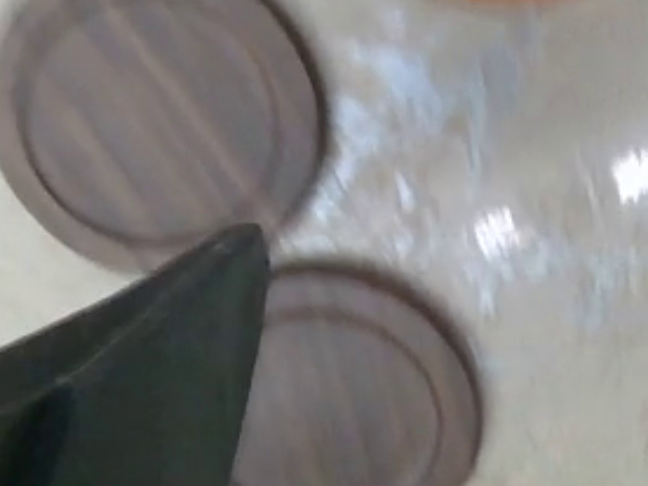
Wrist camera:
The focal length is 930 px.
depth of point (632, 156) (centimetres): 23.1
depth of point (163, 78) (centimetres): 24.4
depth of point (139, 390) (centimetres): 10.3
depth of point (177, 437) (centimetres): 11.5
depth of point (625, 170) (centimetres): 23.3
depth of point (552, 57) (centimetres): 22.6
